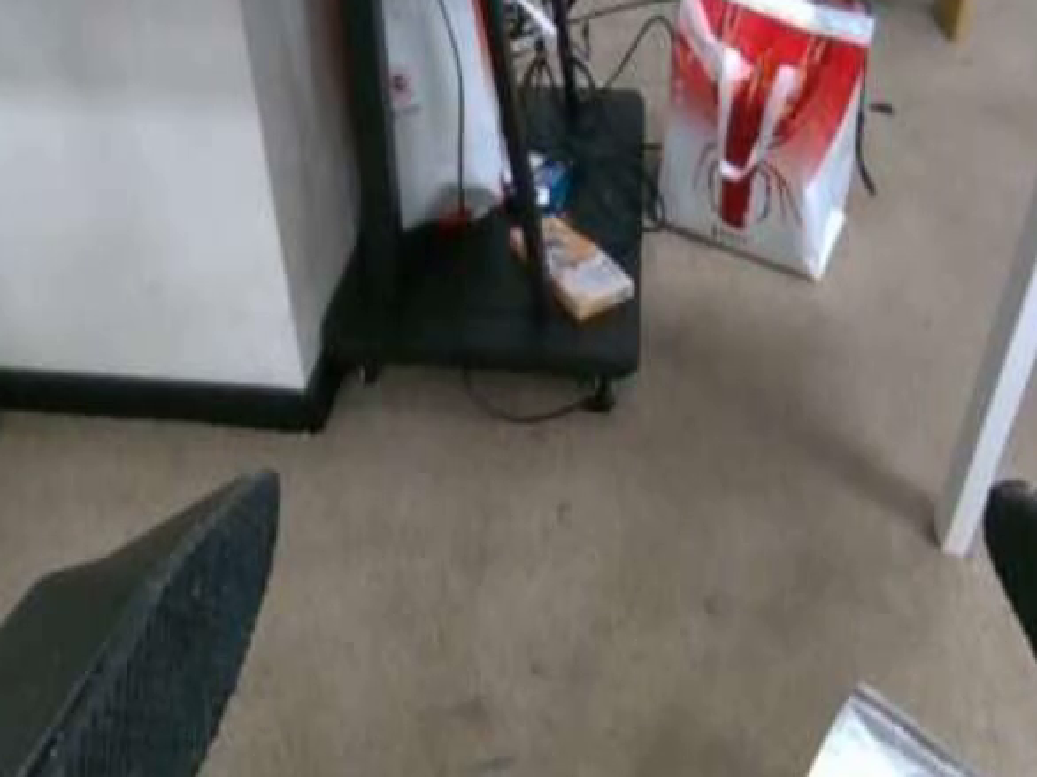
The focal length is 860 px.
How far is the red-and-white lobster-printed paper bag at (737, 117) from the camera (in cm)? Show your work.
Real size ≈ 28.7 cm
Edge pixels: (670, 110), (858, 132)
Apparent size = √((858 − 670)² + (132 − 110)²) = 189 px
Distance from the camera = focal length × real size ÷ apparent size = 860 × 28.7 ÷ 189 = 130.6 cm
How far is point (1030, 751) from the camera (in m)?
0.85
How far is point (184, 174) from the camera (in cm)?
96.6
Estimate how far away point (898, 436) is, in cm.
115.3
